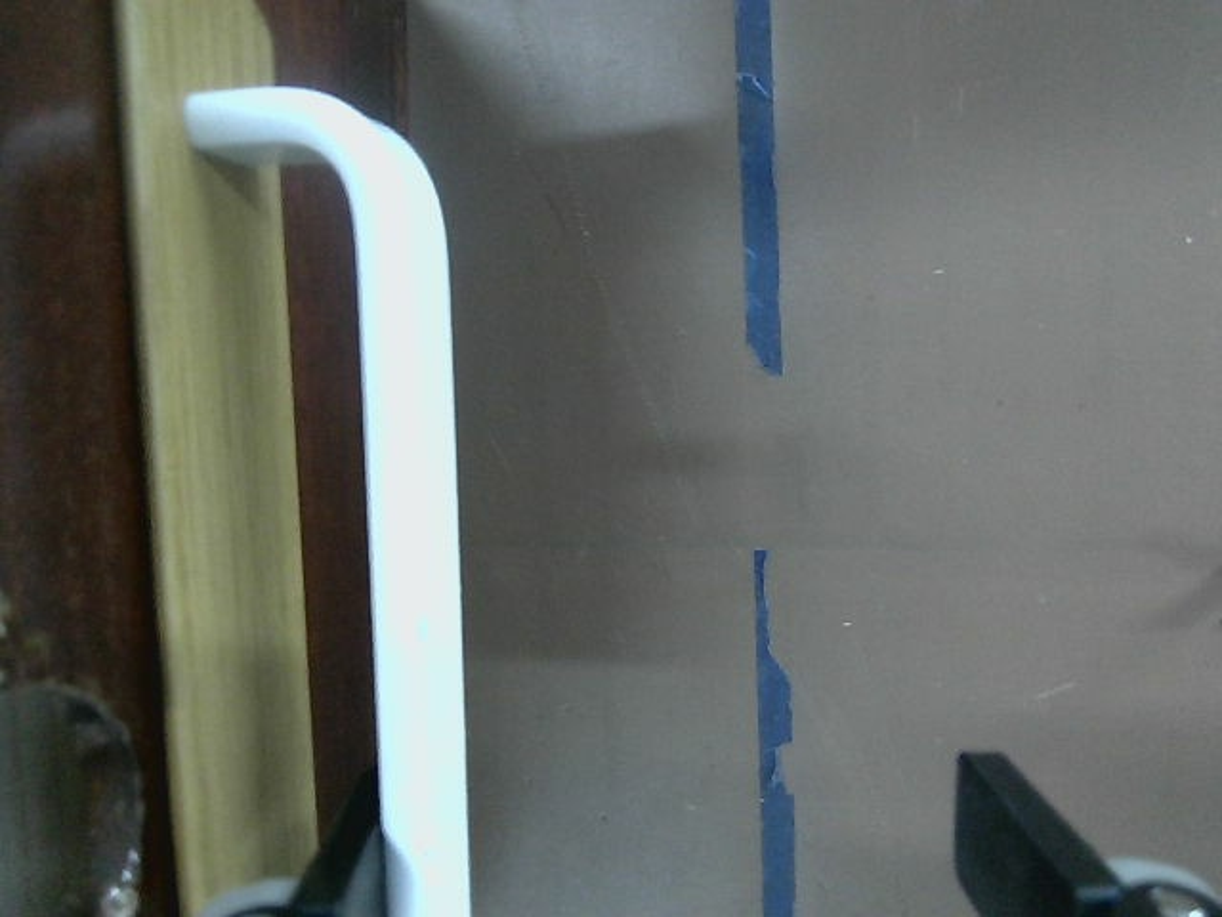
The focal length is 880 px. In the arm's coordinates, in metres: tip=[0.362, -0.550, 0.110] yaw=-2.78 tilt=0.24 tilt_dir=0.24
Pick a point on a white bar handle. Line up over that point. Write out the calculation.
White bar handle: pixel (260, 125)
Going straight down, the gripper lands at: (743, 627)
Offset right in the picture ≈ -0.054 m
Offset up in the picture ≈ 0.110 m
Picture right, in the arm's axes = (cos(yaw), sin(yaw)) = (cos(-2.78), sin(-2.78)) = (-0.935, -0.354)
Picture up, in the arm's axes = (-sin(yaw), cos(yaw)) = (0.354, -0.935)
Move = offset right × picture right + offset up × picture up = -0.054 × (-0.935, -0.354) + 0.110 × (0.354, -0.935) = (0.089, -0.084) m
New position = tip + move = (0.362, -0.550) + (0.089, -0.084) = (0.451, -0.634) m
Length of the move = √(0.089² + (-0.084)²) = 0.122 m
Lined up already (within 0.02 m)? 0.122 ≥ 0.02, so no
